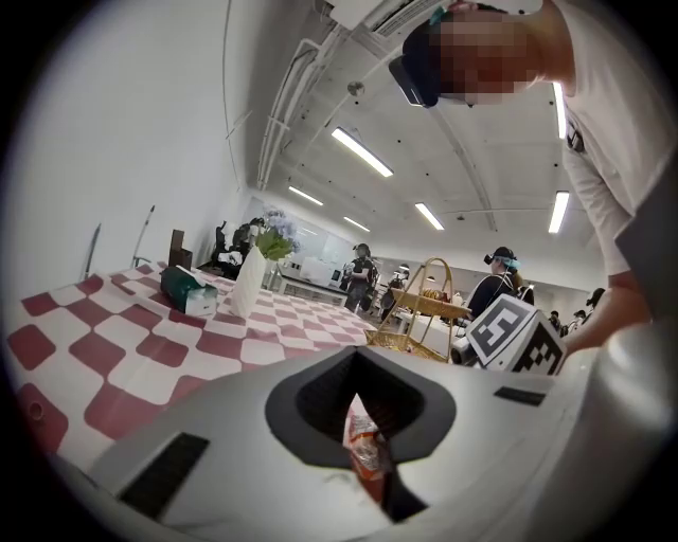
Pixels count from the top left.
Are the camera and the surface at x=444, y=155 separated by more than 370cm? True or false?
False.

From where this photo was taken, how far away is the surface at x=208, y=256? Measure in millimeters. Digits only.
2692

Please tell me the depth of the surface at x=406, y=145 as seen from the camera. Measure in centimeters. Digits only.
242

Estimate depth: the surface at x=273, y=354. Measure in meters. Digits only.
0.29

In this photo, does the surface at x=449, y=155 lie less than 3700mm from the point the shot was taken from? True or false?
True.

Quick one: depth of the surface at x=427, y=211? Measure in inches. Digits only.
121

